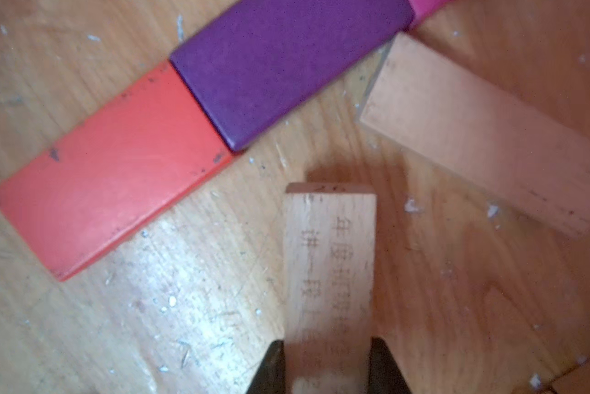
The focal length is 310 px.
If the red block @ (112, 170) were spun around to face directly away from the plain lettered block @ (330, 256), which side of the picture would it be facing, right or left?
left
If a gripper meant to grasp the leftmost of the purple block @ (292, 33) or the red block @ (112, 170) in the image slipped onto the other one, which did it end up grasping?
the purple block
